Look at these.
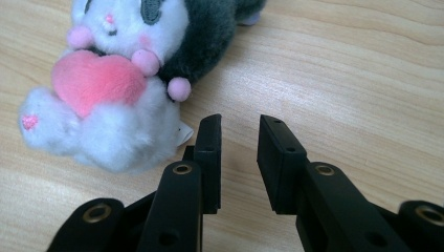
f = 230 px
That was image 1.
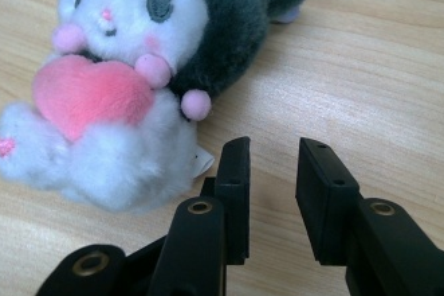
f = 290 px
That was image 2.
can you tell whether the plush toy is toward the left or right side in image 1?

left

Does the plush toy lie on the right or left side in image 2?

left

